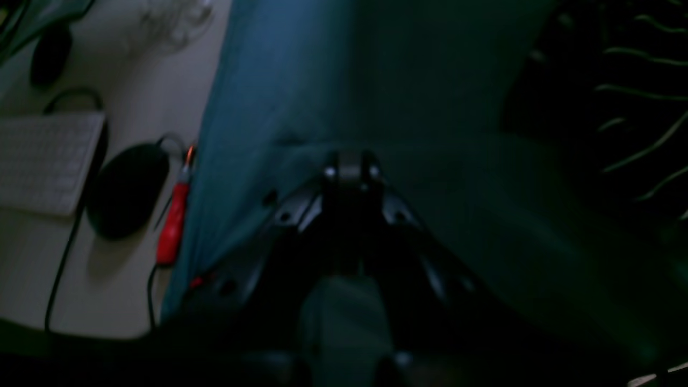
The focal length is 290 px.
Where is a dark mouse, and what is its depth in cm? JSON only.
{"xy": [126, 187], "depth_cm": 30.4}
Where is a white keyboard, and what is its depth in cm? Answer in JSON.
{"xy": [48, 162], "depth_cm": 35.7}
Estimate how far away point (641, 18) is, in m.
0.204
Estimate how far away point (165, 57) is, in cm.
38.5
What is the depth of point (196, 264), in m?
0.274
